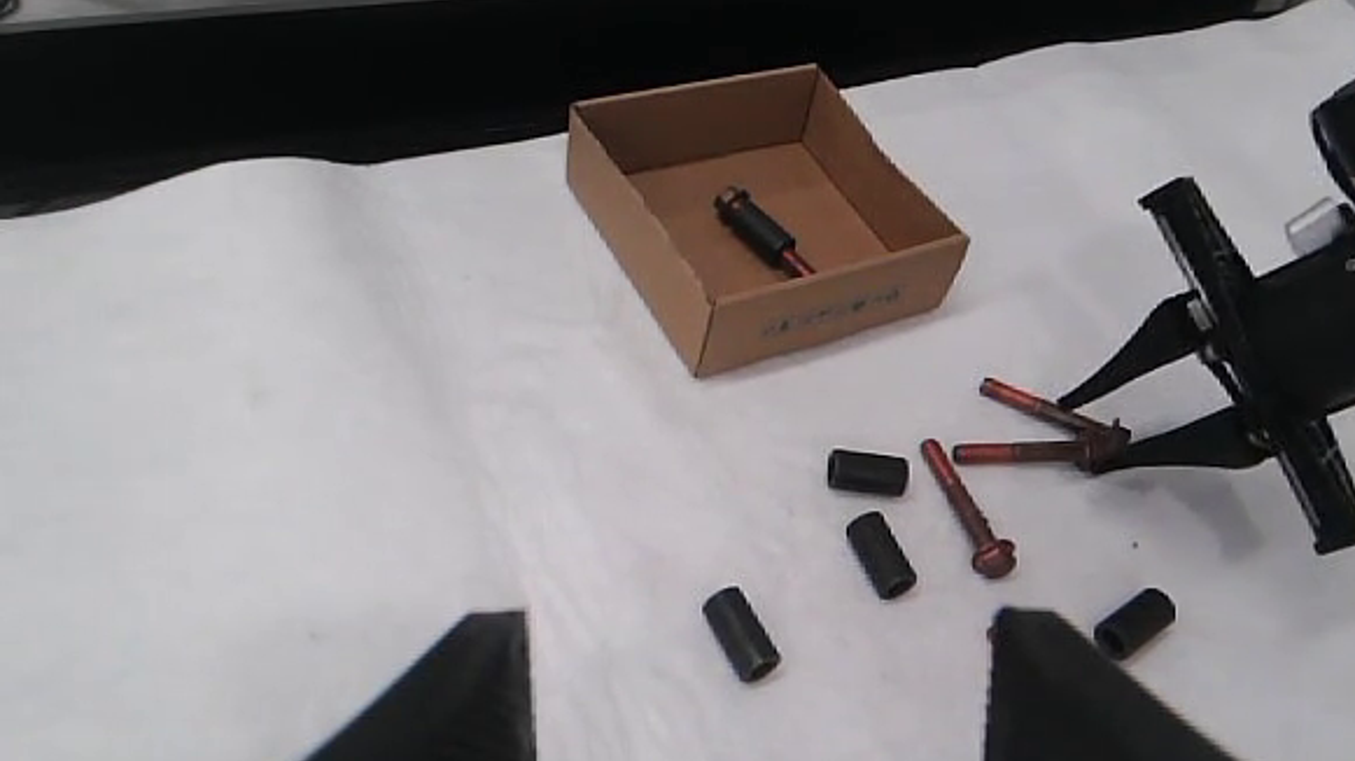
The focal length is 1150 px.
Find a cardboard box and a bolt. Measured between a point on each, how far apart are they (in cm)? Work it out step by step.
Cardboard box: pixel (780, 136), depth: about 63.8 cm
Bolt: pixel (992, 561), depth: about 48.1 cm
Offset across the image: about 22.8 cm
Depth offset = 63.8 - 48.1 = 15.7 cm
Distance = sqrt(offset across the image^2 + depth offset^2) = sqrt(22.8^2 + 15.7^2) = 27.7 cm
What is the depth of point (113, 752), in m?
0.37
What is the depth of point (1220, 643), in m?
0.49
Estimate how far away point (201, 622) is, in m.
0.41
